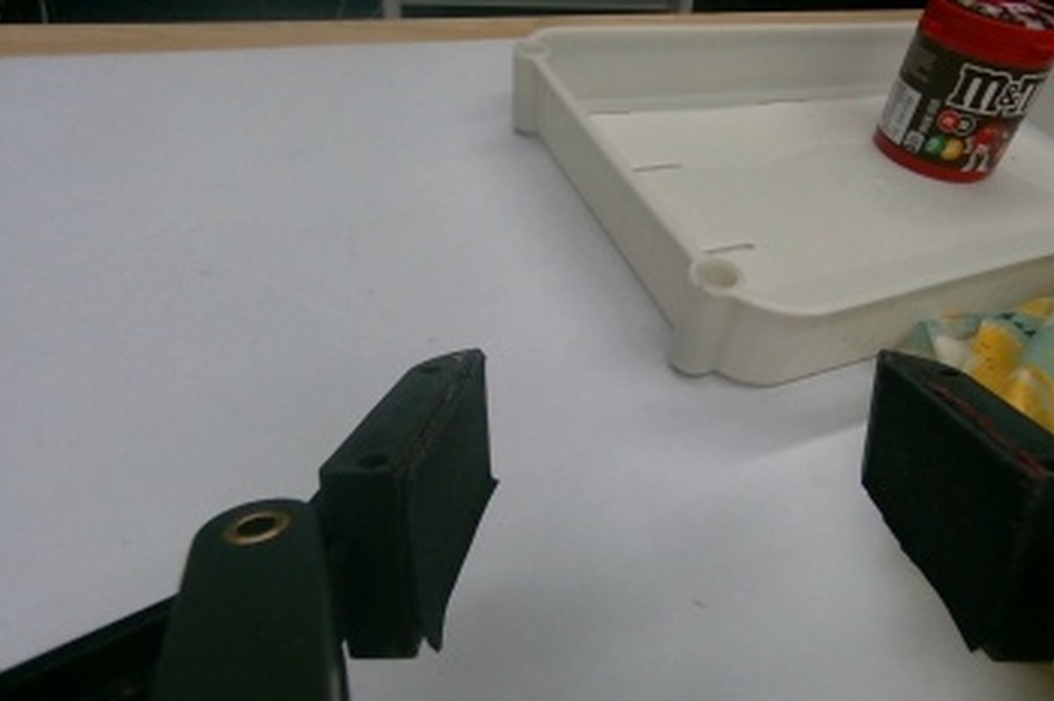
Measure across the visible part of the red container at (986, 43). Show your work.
Real size ≈ 6.0 cm
Edge pixels: (910, 51), (1026, 109)
Size in pixels = √((1026 − 910)² + (109 − 51)²) = 130 px
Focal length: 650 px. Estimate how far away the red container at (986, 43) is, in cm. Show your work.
Distance = focal length × real size / size in pixels = 650 × 6.0 / 130 = 30.0 cm
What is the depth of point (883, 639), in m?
0.160
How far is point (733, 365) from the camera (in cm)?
20.6
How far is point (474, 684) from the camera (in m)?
0.139
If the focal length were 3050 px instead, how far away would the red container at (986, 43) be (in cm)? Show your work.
Distance = focal length × real size / size in pixels = 3050 × 6.0 / 130 = 140.8 cm
